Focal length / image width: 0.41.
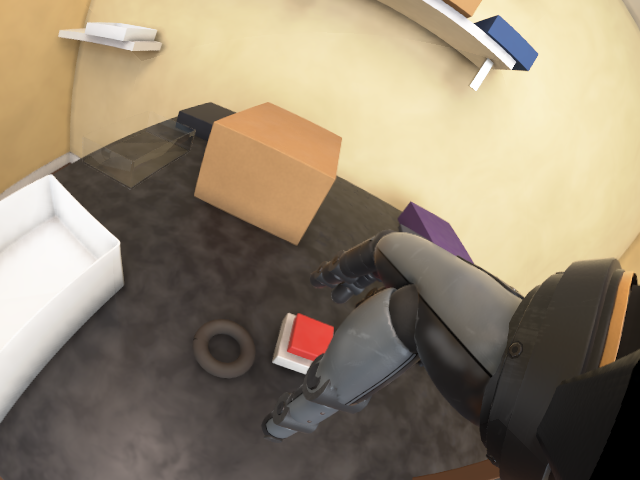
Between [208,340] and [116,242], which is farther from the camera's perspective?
[208,340]

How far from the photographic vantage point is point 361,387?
8.5 cm

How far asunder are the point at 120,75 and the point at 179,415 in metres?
1.606

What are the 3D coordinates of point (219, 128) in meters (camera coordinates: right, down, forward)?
(-0.190, -0.211, 0.446)

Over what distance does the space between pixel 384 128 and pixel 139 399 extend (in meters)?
1.176

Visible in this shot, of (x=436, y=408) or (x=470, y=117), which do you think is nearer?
(x=436, y=408)

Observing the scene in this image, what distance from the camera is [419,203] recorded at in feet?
4.044

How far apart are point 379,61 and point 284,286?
3.146 feet

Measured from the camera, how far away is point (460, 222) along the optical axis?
1259 millimetres

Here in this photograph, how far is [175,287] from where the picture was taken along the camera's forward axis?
36.4 centimetres

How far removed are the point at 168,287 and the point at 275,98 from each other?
37.72 inches

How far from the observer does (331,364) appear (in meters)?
0.092

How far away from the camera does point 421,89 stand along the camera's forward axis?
0.928 m

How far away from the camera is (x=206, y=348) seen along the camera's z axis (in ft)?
0.999

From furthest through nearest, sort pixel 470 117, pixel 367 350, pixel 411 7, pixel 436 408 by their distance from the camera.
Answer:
pixel 470 117, pixel 411 7, pixel 436 408, pixel 367 350

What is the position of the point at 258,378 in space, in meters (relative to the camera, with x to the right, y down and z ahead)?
(-0.085, 0.192, 0.326)

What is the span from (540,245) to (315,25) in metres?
1.728

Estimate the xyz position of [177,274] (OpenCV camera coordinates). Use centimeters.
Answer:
(-23.1, 5.6, 38.3)

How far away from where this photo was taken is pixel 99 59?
2.877ft

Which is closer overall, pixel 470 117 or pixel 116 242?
pixel 116 242

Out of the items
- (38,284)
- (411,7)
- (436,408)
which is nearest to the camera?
(38,284)

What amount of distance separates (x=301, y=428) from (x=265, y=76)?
3.915ft

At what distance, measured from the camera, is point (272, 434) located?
0.113m
